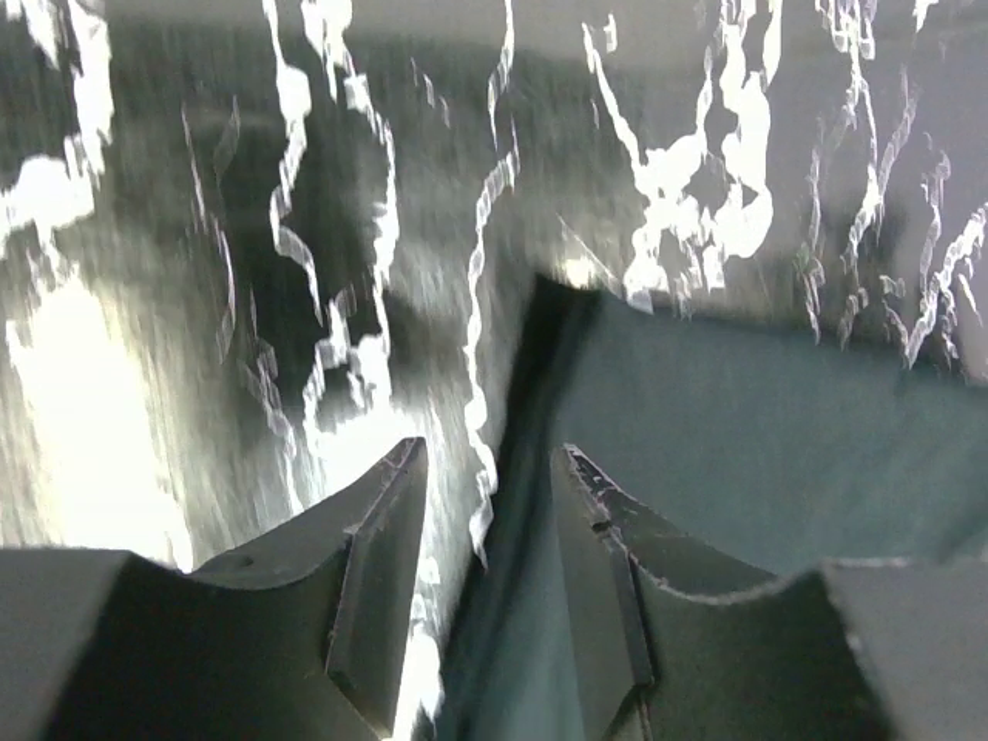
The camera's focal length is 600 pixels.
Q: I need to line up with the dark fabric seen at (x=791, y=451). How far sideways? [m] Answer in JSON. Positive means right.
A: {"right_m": 0.107}
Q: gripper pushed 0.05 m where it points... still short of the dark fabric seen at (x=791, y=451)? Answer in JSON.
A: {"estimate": false}
